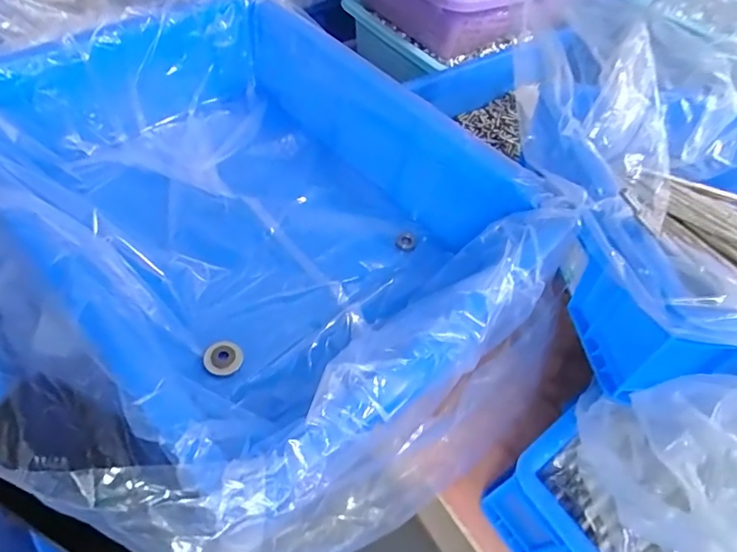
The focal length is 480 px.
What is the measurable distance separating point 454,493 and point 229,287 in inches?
10.71

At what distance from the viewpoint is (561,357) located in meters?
0.540

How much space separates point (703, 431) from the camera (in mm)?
244

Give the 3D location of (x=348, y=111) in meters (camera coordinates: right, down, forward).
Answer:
(-0.020, -0.160, 0.462)

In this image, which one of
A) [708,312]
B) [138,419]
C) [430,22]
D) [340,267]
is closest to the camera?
[138,419]

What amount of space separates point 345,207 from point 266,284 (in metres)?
0.114

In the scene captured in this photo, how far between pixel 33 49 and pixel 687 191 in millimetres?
634

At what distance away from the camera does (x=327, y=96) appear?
476 millimetres

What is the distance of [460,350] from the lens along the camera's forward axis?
28.1cm

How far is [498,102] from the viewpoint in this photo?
2.481 feet

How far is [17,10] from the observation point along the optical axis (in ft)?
1.798

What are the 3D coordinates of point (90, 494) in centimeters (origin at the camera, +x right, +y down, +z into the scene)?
(-12.3, 9.7, 21.1)

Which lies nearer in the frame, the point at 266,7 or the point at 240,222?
the point at 240,222

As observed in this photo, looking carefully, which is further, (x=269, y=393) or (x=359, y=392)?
(x=269, y=393)

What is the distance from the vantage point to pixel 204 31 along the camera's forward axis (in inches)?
18.87

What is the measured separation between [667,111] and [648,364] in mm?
274

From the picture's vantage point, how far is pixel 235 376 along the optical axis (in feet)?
1.188

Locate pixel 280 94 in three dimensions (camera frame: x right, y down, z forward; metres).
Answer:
(-0.101, -0.209, 0.548)

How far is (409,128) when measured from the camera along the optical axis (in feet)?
1.397

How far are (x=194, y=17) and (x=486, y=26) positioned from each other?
428 millimetres

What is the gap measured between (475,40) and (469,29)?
2.11 inches

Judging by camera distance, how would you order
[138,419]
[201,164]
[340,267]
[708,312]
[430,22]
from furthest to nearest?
[430,22]
[201,164]
[340,267]
[708,312]
[138,419]

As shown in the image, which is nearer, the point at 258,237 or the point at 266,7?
the point at 258,237
